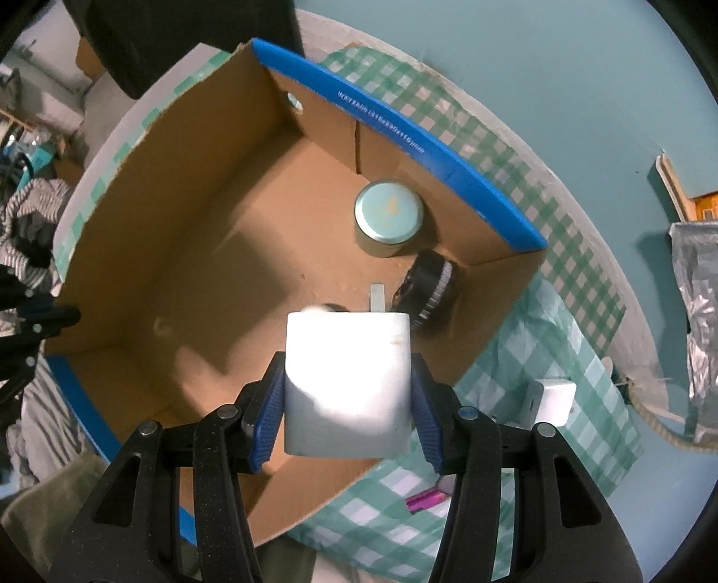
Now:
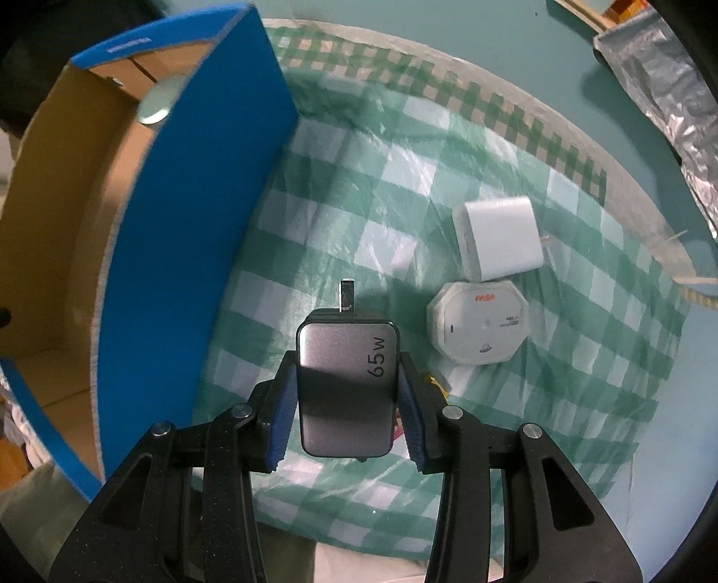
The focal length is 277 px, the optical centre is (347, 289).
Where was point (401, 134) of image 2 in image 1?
[529, 316]
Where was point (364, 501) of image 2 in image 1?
[392, 537]
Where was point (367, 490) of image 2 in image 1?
[398, 530]
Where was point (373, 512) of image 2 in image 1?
[392, 545]
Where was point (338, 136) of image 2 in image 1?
hidden
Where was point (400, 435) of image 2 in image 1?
[439, 501]
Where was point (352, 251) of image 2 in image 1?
[467, 390]
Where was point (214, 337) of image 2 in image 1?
hidden
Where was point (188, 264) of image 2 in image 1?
hidden
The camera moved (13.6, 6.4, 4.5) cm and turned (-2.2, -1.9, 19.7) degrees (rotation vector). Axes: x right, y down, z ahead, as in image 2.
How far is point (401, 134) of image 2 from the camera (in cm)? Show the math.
Same point in image 1: (529, 316)
Lens distortion: too large to triangulate
Depth ~ 17.0 cm
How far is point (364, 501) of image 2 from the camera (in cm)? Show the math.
Same point in image 1: (392, 537)
Lens distortion: too large to triangulate
Depth ~ 18.0 cm
